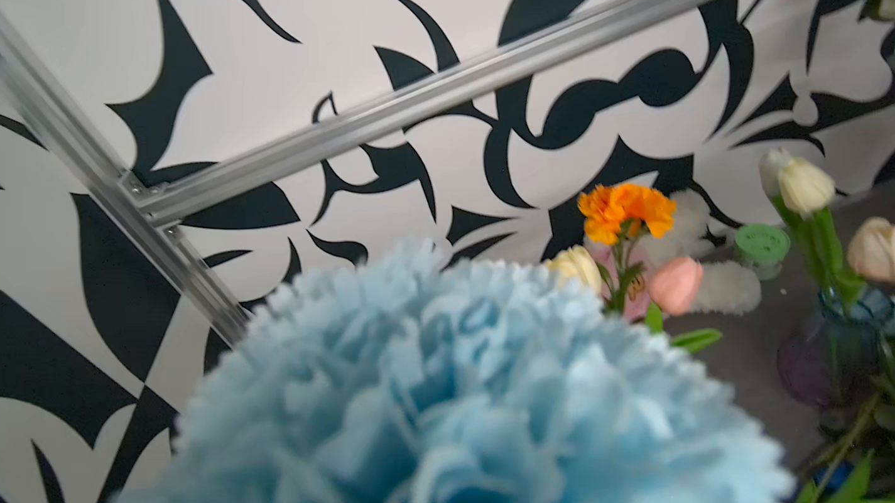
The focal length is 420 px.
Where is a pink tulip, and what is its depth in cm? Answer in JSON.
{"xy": [675, 283], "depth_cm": 31.3}
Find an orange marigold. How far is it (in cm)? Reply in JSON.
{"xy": [625, 209], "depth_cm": 33.4}
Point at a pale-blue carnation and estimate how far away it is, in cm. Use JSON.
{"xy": [452, 460], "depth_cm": 5.3}
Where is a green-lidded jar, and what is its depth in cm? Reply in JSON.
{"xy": [762, 243], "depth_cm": 62.2}
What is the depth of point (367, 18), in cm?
43.8
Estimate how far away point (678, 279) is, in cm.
31.3
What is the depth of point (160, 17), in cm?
39.5
